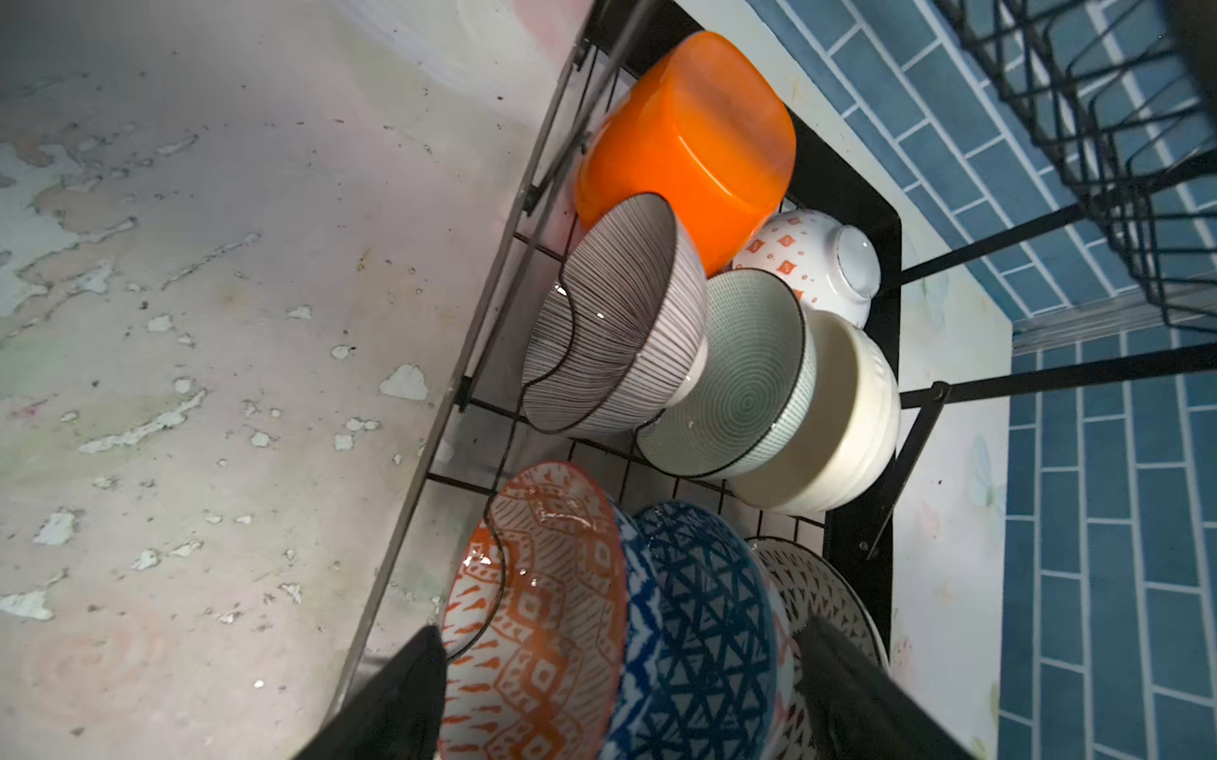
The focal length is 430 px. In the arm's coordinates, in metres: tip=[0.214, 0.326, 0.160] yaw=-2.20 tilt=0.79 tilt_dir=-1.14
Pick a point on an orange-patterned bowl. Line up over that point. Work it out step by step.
Orange-patterned bowl: at (534, 612)
Where the gripper would land: (500, 564)
Offset right in the picture: about 0.012 m
Offset up in the picture: about -0.018 m
Picture right, in the arm's axes = (cos(yaw), sin(yaw)) = (cos(-2.20), sin(-2.20)) = (-0.589, -0.808)
Picture up, in the arm's axes = (-sin(yaw), cos(yaw)) = (0.808, -0.589)
Move = offset right * picture right + offset up * picture up = 0.012 * (-0.589, -0.808) + (-0.018) * (0.808, -0.589) = (-0.022, 0.001) m
New position = tip + move = (0.214, 0.326) + (-0.022, 0.001) = (0.192, 0.327) m
Length of the move = sqrt((-0.022)^2 + 0.001^2) = 0.022 m
Lined up before moving (within 0.02 m)? 0.022 >= 0.02, so no
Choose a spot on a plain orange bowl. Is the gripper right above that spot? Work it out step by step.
Plain orange bowl: at (692, 132)
Where the gripper would land: (500, 564)
Offset right in the picture: about 0.063 m
Offset up in the picture: about 0.185 m
Picture right, in the arm's axes = (cos(yaw), sin(yaw)) = (cos(-2.20), sin(-2.20)) = (-0.589, -0.808)
Picture up, in the arm's axes = (-sin(yaw), cos(yaw)) = (0.808, -0.589)
Move = offset right * picture right + offset up * picture up = 0.063 * (-0.589, -0.808) + 0.185 * (0.808, -0.589) = (0.112, -0.160) m
New position = tip + move = (0.214, 0.326) + (0.112, -0.160) = (0.326, 0.166) m
Length of the move = sqrt(0.112^2 + (-0.160)^2) = 0.195 m
Lined up (within 0.02 m)? 0.195 >= 0.02, so no
